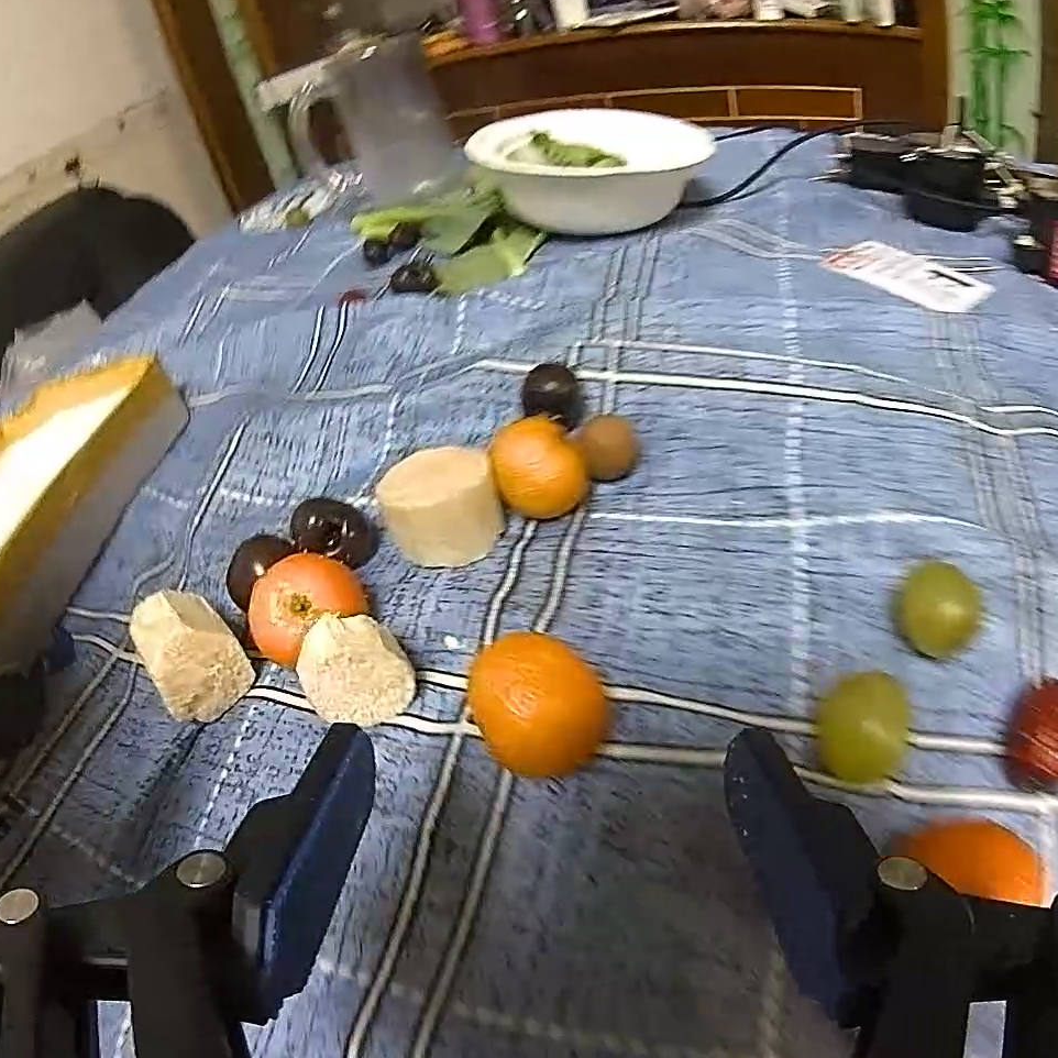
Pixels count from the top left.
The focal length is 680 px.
<question>Looking at the wrinkled red date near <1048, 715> and the orange near <541, 711>, which would measure shorter in length if you took a ruler to it?</question>
<answer>wrinkled red date</answer>
<question>Seen from the wrist camera, is moving the wrinkled red date toward the small brown fruit near <608, 442> a move to the right or to the left?</question>
<answer>left</answer>
<question>On the image's horizontal axis, does the orange near <541, 711> fall left or right of the wrinkled red date?</question>
<answer>left</answer>
